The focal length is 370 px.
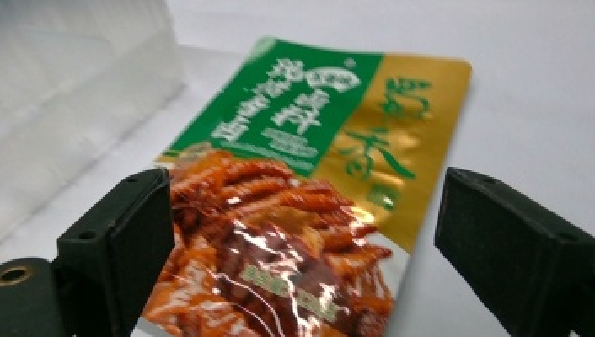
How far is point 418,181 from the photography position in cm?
18.8

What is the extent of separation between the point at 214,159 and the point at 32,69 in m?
0.21

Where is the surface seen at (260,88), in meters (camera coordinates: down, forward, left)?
(-0.057, 0.263, 0.027)

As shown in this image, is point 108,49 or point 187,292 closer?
point 187,292

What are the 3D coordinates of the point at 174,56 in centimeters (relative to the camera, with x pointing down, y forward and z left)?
(-8.7, 28.0, 9.6)

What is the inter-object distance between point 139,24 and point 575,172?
302 mm

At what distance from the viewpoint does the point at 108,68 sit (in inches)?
9.10

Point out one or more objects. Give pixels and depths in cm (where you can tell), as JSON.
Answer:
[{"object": "packet", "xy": [304, 201], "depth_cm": 17.9}, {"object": "container", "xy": [34, 100]}]

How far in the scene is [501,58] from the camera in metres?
0.27

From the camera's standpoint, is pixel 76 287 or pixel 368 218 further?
pixel 368 218

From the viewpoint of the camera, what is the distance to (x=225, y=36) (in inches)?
14.15

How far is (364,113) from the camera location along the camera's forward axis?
8.97 inches

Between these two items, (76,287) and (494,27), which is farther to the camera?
(494,27)

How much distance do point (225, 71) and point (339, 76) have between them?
0.340ft

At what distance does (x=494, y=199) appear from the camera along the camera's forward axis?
7.9 cm

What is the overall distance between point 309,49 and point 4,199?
0.753ft

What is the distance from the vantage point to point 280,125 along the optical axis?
22.8 centimetres

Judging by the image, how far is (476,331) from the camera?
14.2 cm
